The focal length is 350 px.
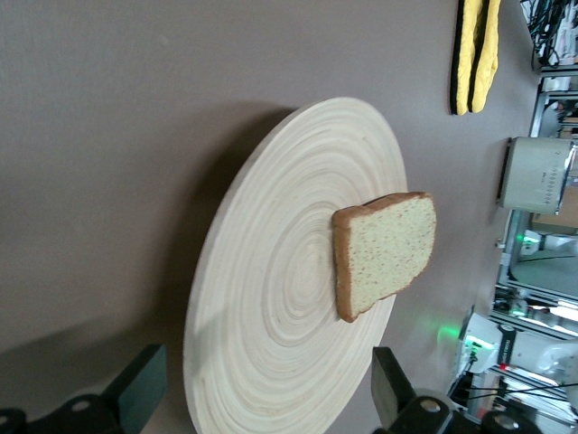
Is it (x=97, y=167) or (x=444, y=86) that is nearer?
(x=97, y=167)

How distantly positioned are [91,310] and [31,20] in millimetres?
130

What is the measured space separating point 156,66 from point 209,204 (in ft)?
0.278

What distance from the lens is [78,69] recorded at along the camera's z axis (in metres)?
0.151

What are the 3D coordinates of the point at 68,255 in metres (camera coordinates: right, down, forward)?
(-0.105, 0.016, 0.162)

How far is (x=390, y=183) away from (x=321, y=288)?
0.131m

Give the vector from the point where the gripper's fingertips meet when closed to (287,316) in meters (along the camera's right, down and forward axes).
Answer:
(0.007, 0.018, 0.130)

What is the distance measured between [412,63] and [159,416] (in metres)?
0.448

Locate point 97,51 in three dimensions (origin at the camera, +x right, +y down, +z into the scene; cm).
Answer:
(-8.7, -7.6, 15.5)

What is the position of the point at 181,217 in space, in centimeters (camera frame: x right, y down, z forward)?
(-6.6, -0.2, 20.9)

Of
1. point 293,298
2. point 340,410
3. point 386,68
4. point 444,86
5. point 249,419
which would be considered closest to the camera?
point 249,419

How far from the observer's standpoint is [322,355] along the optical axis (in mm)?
342

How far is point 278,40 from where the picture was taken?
24.4 centimetres

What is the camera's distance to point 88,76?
15.5 cm

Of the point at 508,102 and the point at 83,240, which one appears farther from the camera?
the point at 508,102

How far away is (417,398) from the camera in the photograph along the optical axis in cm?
11.0

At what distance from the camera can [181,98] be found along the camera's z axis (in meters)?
0.193

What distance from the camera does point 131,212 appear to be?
183mm

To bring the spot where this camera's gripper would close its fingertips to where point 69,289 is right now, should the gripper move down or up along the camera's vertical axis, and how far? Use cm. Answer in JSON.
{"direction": "up", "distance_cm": 2.9}

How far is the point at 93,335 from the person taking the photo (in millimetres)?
179

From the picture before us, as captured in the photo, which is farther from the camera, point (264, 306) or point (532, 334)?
point (532, 334)

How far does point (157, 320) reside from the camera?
0.686 ft

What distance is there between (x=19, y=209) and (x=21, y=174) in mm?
15

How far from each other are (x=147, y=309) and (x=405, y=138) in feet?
1.260

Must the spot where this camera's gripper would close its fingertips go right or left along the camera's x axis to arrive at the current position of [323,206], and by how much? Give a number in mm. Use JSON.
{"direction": "right", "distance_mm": 38}

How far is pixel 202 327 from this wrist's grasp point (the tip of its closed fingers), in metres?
0.045

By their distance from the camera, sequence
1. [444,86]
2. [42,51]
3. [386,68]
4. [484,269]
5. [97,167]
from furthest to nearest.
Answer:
[484,269] > [444,86] > [386,68] > [97,167] > [42,51]
